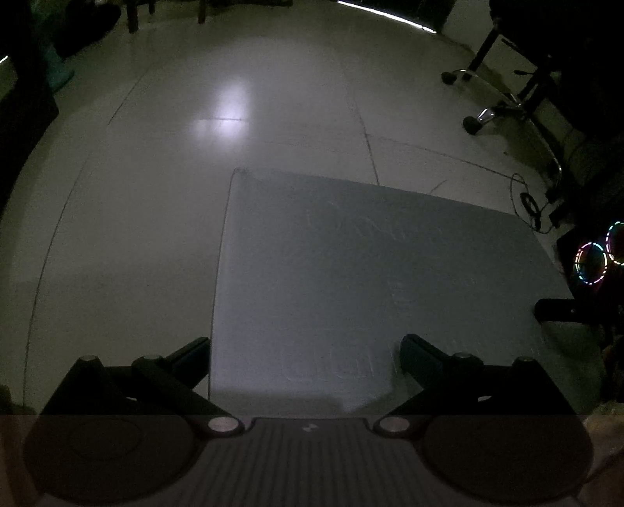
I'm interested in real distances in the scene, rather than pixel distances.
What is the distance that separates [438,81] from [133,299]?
1211 mm

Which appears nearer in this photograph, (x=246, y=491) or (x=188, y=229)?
(x=246, y=491)

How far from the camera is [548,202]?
0.747m

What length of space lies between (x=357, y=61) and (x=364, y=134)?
0.449 meters

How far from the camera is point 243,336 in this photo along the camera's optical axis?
12.6 cm

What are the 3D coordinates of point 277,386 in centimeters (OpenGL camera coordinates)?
(-1.6, -5.1, -11.6)

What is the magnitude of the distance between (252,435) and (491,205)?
0.756m

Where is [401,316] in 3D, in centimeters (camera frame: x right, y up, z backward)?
(4.6, -2.7, -15.2)

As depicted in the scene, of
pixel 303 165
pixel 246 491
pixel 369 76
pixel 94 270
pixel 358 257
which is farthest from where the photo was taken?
pixel 369 76

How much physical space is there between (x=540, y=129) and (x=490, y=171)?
0.440 meters

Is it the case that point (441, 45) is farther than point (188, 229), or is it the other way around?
point (441, 45)

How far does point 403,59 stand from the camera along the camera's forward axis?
3.104ft

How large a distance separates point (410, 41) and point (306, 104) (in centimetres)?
108.1

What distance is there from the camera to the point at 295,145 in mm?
541

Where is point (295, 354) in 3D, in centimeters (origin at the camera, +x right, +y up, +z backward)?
(-0.9, -4.0, -12.7)

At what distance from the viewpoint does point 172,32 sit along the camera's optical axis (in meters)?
0.719

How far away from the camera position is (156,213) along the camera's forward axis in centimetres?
41.5

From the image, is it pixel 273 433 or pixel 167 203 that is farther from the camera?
pixel 167 203

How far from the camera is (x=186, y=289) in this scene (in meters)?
0.379

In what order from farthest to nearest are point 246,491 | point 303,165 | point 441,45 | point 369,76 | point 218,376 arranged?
point 441,45 → point 369,76 → point 303,165 → point 218,376 → point 246,491

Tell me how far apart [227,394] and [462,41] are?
245.0 centimetres

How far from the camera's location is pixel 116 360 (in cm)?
31.2

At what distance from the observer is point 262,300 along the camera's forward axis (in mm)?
138
